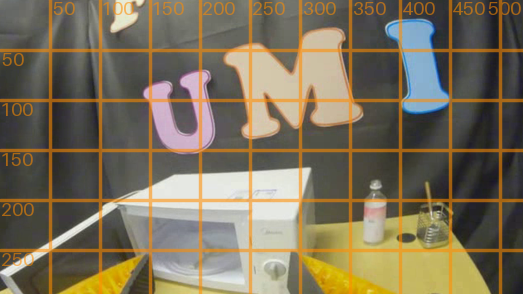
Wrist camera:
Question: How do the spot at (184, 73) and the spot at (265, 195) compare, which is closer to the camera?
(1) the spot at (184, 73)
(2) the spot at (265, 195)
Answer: 2

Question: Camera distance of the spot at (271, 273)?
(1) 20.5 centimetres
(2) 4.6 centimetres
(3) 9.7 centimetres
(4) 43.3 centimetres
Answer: 4

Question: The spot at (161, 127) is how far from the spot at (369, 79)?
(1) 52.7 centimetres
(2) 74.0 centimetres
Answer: 2

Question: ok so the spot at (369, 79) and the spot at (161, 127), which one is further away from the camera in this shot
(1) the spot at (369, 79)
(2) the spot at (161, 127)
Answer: 2

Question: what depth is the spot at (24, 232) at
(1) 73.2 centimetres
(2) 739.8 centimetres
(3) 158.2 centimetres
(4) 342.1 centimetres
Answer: 1

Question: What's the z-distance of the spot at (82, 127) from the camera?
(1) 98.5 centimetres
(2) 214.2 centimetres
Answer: 1

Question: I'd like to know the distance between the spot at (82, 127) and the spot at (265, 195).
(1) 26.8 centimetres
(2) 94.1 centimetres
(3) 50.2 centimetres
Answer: 2

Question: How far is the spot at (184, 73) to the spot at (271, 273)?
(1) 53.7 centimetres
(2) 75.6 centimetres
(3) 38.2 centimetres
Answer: 2

